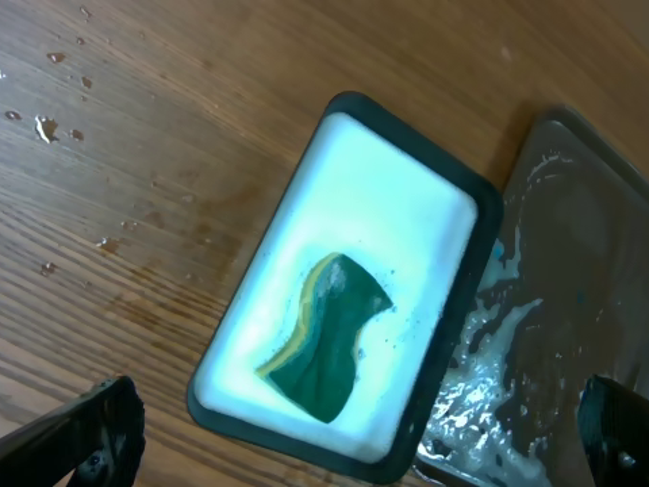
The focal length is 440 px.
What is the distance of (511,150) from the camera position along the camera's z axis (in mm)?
442

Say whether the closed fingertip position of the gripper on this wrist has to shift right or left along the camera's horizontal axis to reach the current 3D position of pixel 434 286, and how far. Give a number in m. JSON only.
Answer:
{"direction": "right", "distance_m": 0.093}

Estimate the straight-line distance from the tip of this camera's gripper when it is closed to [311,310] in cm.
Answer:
25.2

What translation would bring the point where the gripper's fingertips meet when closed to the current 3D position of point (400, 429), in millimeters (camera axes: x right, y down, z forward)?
(58, 124, 272)

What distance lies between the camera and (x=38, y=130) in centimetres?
31.1

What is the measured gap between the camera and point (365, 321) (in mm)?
361

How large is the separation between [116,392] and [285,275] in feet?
0.858

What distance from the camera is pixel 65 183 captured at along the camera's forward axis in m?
0.314

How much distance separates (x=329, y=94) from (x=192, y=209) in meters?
0.152

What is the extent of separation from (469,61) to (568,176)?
0.168 m

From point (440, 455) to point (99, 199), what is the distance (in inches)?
13.91

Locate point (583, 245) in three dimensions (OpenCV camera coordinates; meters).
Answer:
(0.289, 0.002, 0.465)

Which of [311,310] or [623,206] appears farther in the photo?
[623,206]

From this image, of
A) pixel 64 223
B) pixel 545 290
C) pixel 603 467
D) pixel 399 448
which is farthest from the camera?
pixel 545 290

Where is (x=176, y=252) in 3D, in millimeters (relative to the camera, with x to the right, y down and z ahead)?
(-108, 7, 334)

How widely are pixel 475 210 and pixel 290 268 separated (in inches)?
7.30

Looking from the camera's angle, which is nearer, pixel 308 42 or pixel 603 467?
pixel 603 467

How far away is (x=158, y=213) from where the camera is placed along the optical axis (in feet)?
1.088

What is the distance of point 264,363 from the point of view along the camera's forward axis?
34.1cm

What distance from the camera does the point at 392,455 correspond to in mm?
361

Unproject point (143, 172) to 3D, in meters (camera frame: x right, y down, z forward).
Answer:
(-0.130, -0.052, 0.330)

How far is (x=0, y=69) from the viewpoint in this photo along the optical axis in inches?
12.06

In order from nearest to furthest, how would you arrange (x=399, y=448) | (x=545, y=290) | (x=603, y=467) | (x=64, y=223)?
1. (x=603, y=467)
2. (x=64, y=223)
3. (x=399, y=448)
4. (x=545, y=290)

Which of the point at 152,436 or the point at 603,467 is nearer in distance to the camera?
the point at 603,467

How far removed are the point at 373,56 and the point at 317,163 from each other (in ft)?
0.393

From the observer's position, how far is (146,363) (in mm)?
323

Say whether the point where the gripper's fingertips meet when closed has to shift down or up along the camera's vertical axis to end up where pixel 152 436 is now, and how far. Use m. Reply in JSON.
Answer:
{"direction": "down", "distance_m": 0.103}
